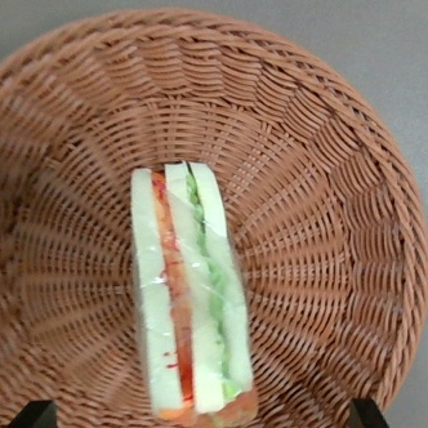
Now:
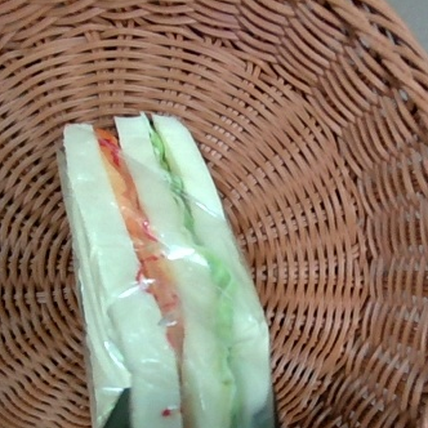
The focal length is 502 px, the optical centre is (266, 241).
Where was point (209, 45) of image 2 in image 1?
[235, 111]
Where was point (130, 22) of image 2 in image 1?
[179, 95]
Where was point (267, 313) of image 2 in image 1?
[277, 301]
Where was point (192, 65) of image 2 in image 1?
[223, 125]
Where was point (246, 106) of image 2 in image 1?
[262, 154]
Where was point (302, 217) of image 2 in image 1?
[302, 232]
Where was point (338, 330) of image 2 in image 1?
[329, 314]
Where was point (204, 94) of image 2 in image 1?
[231, 146]
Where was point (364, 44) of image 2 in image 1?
[341, 119]
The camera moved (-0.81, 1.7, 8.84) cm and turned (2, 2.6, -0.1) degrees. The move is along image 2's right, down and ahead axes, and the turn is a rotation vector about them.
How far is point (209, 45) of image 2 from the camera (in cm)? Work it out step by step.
In image 1: (235, 111)
Lens distortion: small
Corrected for the turn = (235, 111) rotated by (-2, -2.6, 0.1) degrees = (213, 129)
Disparity in y = 129 - 45 = 84 px
Pixels from centre = 129 - 241 = -112 px
Depth = (focal length * move down - pixels from centre * move ahead) / disparity = (502 * 1.7 - (-112) * 8.84) / 84 = (853.4 - (-990.08)) / 84 = 1843.48 / 84 = 21.9 cm
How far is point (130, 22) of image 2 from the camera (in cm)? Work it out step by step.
In image 1: (179, 95)
Lens distortion: small
Corrected for the turn = (179, 95) rotated by (-2, -2.6, 0.1) degrees = (157, 112)
Disparity in y = 112 - 22 = 90 px
Pixels from centre = 112 - 241 = -129 px
Depth = (focal length * move down - pixels from centre * move ahead) / disparity = (502 * 1.7 - (-129) * 8.84) / 90 = (853.4 - (-1140.36)) / 90 = 1993.76 / 90 = 22.2 cm
